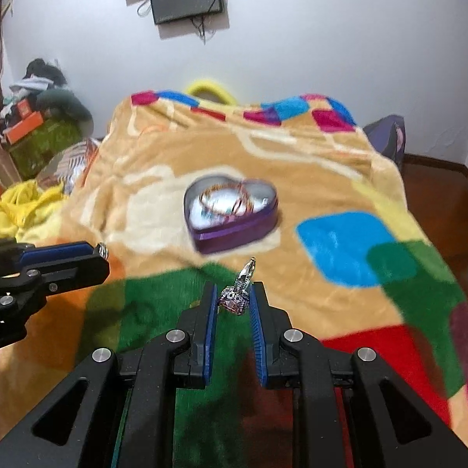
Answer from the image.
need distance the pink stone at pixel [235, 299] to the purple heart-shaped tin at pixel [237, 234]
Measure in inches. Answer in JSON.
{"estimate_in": 4.3}
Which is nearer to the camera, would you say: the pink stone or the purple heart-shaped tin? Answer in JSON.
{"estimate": "pink stone"}
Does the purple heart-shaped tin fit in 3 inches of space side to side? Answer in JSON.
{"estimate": false}
